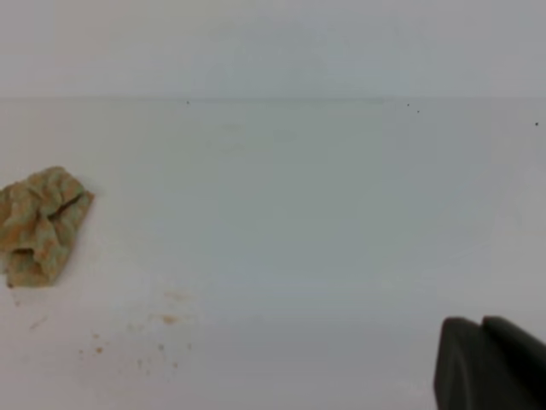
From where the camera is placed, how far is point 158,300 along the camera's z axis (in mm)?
292

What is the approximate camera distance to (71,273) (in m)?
0.303

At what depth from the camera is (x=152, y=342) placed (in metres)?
0.266

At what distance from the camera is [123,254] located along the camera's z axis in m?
0.320

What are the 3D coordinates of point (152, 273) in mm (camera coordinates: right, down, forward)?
(-87, 53, 309)

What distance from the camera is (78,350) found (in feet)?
0.846

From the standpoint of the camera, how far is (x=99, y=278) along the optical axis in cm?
30.1

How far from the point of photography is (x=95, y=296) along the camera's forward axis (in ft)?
0.950

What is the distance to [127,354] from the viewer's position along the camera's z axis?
25.8cm

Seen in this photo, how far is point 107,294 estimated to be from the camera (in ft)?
0.957
